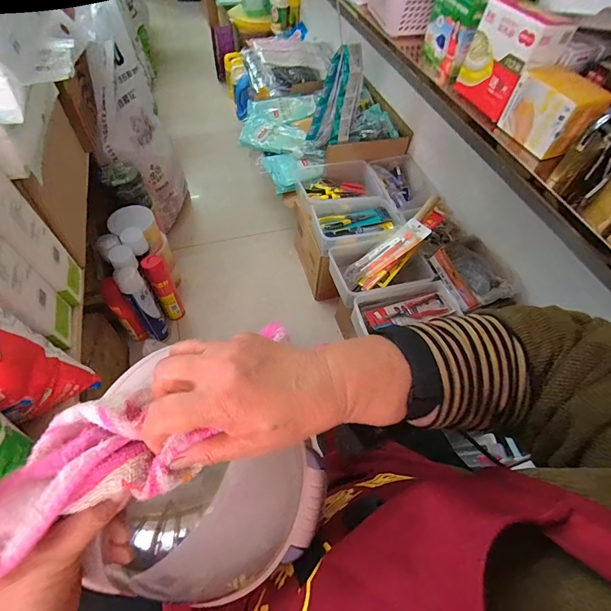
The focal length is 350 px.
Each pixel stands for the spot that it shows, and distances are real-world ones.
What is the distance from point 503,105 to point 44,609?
0.741m

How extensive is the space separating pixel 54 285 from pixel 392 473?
604 mm

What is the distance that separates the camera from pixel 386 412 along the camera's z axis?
0.250m

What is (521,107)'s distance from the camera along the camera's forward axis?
508 mm

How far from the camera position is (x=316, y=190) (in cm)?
119.9

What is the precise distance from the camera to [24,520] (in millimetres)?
213

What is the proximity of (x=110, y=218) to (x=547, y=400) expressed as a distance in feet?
3.715

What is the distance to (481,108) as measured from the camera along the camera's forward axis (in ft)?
1.873

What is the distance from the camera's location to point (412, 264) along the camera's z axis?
1.029m

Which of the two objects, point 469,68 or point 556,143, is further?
point 469,68

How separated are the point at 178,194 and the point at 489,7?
1.175 meters

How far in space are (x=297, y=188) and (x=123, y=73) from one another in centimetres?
66.8

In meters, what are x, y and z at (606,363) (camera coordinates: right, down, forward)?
(0.207, 0.040, 0.247)

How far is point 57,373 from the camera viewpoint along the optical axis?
1.748ft

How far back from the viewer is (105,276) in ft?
3.144

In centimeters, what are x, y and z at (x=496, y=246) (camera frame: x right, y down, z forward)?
(60.1, -18.7, 111.5)

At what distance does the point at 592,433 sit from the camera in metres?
0.234

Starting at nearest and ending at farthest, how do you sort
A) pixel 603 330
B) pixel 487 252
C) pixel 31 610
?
1. pixel 31 610
2. pixel 603 330
3. pixel 487 252

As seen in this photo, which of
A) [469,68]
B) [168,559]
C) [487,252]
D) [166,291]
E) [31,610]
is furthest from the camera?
[166,291]

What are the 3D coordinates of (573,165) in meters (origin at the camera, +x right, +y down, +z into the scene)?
(0.352, -0.184, 0.468)

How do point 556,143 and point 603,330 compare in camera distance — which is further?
point 556,143

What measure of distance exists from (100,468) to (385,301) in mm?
788

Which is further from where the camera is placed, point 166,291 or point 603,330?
point 166,291
